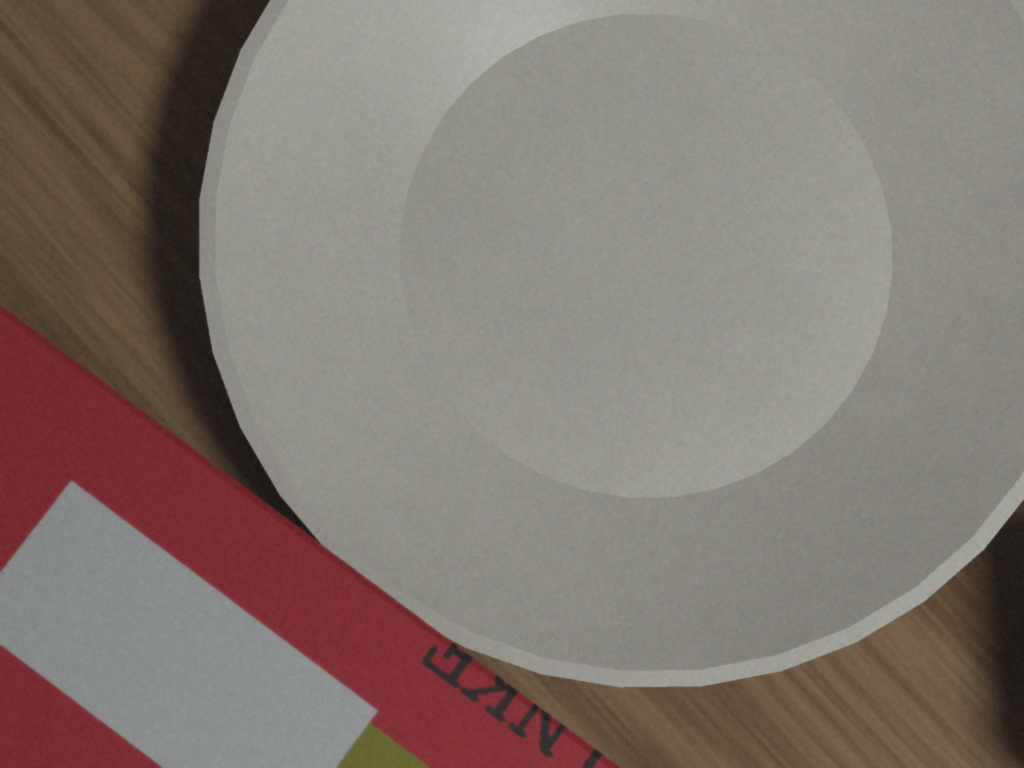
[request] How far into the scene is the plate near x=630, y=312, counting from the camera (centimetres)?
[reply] 54.0 centimeters
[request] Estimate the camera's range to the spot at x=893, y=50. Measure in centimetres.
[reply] 54.1 centimeters
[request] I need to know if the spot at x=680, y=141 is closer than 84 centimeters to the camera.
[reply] yes
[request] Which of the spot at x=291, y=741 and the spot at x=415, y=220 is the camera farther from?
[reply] the spot at x=415, y=220
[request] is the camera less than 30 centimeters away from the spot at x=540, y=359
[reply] no
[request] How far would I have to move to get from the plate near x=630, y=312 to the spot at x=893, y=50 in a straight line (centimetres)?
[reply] 7.1 centimeters
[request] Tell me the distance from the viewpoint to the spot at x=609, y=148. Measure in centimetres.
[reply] 54.4 centimeters
